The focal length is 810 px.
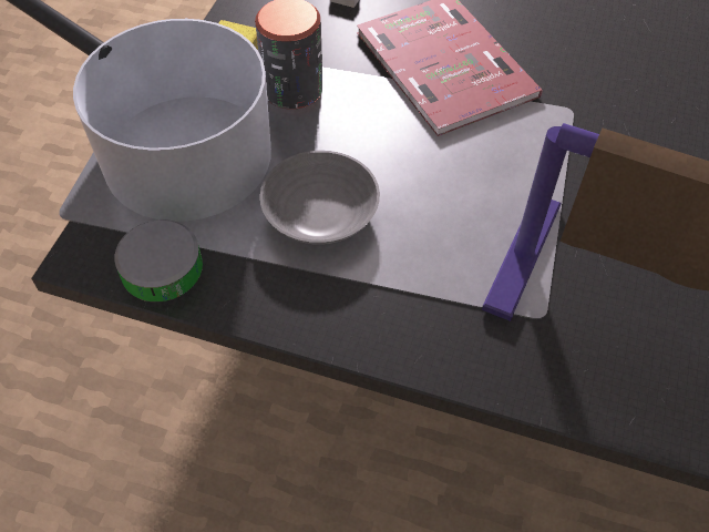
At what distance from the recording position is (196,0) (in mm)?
2099

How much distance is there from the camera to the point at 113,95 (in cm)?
91.2

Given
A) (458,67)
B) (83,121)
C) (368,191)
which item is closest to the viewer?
(83,121)

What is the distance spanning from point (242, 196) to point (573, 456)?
0.811 m

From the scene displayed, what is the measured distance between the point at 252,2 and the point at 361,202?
0.391m

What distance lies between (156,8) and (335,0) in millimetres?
1150

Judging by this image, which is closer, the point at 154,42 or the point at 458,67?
the point at 154,42

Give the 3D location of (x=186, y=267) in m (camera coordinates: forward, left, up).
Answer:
(0.794, 0.167, -0.002)

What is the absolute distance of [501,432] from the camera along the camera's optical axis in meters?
1.408

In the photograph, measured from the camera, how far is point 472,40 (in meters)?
1.024

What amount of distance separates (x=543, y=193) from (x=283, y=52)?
34.0 centimetres

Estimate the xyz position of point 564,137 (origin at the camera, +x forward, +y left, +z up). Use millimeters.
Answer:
(687, -177, 108)

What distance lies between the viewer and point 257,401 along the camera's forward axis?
1437 mm

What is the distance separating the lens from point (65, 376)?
4.800ft

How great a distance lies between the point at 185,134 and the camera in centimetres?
94.0

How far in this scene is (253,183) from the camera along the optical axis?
88.6cm

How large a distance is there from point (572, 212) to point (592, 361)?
0.149m

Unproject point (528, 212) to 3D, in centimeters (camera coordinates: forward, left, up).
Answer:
(77.5, -16.6, 5.1)

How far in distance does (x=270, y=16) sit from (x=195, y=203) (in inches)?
9.14

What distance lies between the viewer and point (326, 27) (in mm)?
1063

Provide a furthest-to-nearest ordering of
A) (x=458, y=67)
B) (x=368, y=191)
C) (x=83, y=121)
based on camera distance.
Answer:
(x=458, y=67)
(x=368, y=191)
(x=83, y=121)
